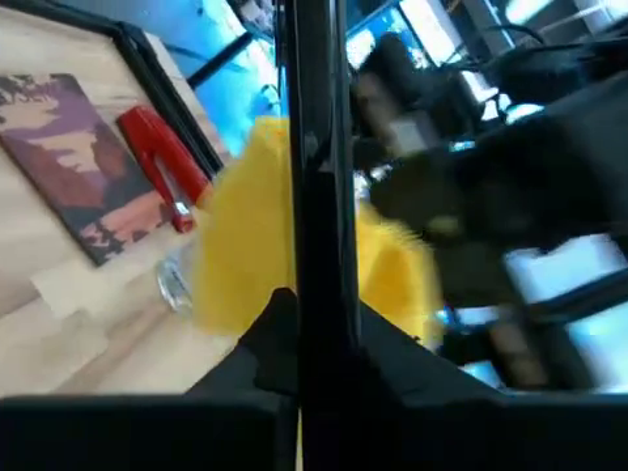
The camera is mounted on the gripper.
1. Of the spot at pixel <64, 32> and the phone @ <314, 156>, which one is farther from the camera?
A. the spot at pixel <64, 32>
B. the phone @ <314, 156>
A
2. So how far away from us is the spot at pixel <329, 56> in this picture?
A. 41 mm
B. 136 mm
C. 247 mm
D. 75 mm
D
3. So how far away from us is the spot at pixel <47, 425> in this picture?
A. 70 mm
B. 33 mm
B
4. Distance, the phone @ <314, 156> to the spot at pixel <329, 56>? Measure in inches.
0.7 in
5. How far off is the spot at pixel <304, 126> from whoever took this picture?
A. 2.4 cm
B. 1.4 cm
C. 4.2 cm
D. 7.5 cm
D
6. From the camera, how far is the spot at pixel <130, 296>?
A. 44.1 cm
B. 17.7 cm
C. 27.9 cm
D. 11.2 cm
A
